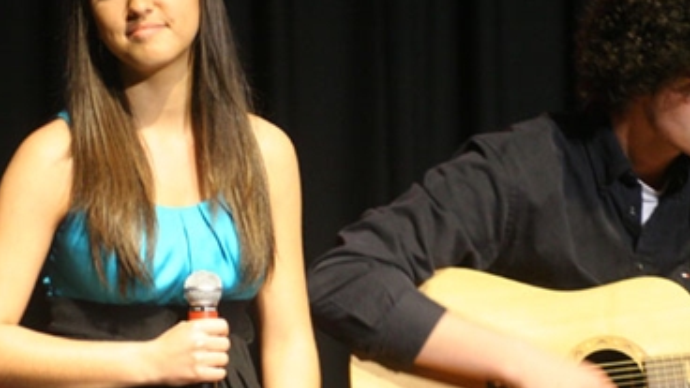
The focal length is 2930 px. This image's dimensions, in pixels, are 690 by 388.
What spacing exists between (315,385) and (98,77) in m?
0.73

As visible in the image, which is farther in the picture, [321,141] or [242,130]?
[321,141]

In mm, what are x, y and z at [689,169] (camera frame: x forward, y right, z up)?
(6526, 767, 54)

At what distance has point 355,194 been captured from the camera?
9204 mm

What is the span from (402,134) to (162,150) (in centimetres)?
358

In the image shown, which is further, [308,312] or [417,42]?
[417,42]

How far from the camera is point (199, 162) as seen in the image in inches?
220

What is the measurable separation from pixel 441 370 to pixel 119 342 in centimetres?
78

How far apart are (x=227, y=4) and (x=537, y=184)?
2774 millimetres

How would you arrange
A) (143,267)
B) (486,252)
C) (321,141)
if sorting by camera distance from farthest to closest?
(321,141) > (486,252) > (143,267)

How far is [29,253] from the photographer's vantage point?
5.25m

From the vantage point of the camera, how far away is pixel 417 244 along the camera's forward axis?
6.00 m

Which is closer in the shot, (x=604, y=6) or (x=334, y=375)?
(x=604, y=6)

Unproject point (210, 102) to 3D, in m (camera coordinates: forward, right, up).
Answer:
(5.68, -0.26, 0.18)

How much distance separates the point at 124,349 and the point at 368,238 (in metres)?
0.92

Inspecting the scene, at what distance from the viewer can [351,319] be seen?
5.80 metres

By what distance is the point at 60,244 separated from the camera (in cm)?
539

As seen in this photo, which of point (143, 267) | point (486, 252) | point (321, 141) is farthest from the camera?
point (321, 141)

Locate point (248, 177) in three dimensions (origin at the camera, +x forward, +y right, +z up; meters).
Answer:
(5.57, -0.18, 0.03)

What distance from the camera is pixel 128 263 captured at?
17.1 feet

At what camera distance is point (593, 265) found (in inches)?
249

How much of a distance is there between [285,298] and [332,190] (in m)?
3.44

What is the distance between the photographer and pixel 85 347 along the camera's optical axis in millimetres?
5187
